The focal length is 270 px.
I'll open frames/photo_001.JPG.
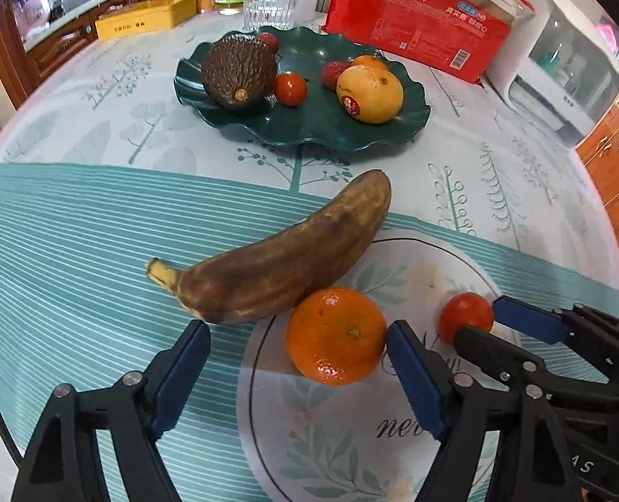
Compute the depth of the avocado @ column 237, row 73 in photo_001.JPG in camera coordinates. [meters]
roughly 0.155 metres
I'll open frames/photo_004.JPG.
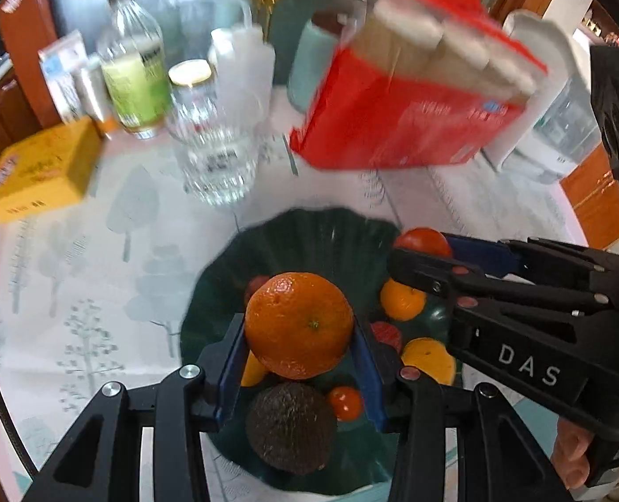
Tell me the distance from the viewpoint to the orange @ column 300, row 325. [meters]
roughly 0.099 metres
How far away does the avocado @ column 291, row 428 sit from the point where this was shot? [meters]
roughly 0.131 metres
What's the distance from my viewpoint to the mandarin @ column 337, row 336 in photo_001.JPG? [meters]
roughly 0.105 metres
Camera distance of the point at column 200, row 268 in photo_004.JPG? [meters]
roughly 0.221 metres
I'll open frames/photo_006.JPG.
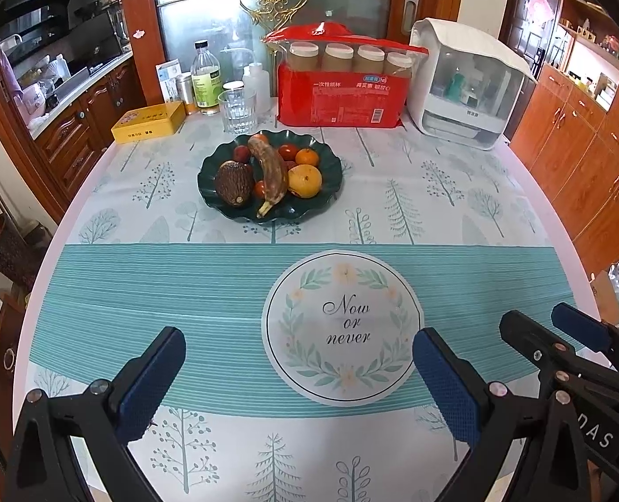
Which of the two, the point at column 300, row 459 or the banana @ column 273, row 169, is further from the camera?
the banana @ column 273, row 169
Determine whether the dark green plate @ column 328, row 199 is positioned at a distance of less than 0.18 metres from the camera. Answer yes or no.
no
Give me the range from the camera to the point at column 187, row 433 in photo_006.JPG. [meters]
roughly 0.228 metres
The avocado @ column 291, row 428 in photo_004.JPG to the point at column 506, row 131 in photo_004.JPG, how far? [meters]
roughly 0.468 metres
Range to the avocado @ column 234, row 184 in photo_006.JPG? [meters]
roughly 0.370 metres
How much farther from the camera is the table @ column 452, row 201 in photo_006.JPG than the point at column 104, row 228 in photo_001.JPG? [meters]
0.315 metres
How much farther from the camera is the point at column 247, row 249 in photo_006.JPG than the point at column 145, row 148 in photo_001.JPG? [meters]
0.198 metres
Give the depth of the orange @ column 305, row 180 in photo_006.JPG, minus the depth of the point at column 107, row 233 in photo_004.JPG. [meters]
0.175 metres
